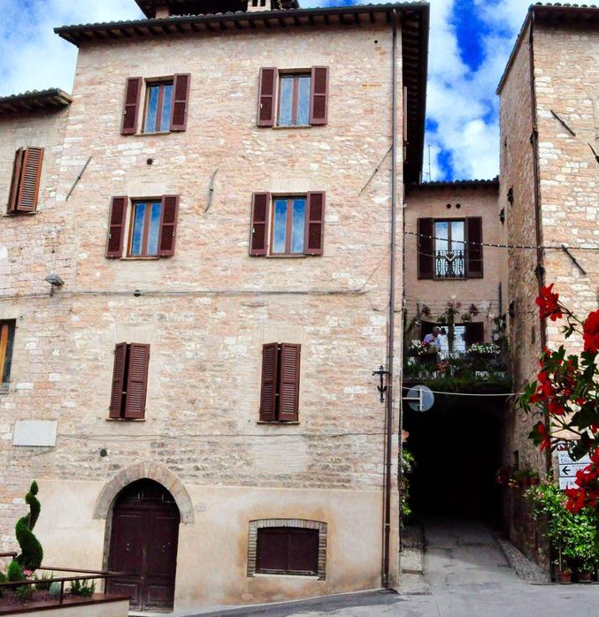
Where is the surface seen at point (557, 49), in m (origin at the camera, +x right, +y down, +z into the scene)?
(5.85, -5.88, 17.26)

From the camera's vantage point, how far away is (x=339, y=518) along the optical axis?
550 inches

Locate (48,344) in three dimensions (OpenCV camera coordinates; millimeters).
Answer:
(-5205, 742, 15887)

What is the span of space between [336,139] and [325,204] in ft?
4.94

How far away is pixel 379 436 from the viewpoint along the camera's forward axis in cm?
1425

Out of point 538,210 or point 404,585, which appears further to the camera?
point 538,210

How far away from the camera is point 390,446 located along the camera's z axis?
14115mm

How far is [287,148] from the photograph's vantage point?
16.1 meters

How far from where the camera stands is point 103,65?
685 inches

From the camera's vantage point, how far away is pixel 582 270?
1585 cm

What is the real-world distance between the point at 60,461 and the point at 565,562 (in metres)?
9.79

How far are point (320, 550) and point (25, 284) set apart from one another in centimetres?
837

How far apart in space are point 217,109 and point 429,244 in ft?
24.8

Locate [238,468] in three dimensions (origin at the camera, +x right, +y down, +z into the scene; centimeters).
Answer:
(-115, 301, 1448)

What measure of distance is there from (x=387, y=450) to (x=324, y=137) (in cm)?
658

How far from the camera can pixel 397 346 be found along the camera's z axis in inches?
581

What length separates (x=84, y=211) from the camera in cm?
1649

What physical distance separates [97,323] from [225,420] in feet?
11.2

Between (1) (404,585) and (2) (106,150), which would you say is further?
(2) (106,150)

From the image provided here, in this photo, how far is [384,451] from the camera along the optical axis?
14.2m
